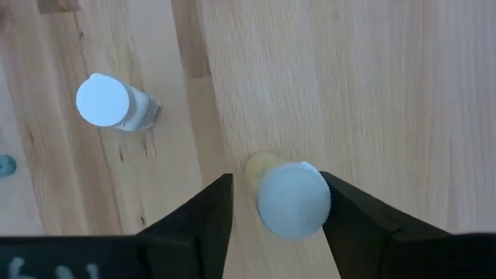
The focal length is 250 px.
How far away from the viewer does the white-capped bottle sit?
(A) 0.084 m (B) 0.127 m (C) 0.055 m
A
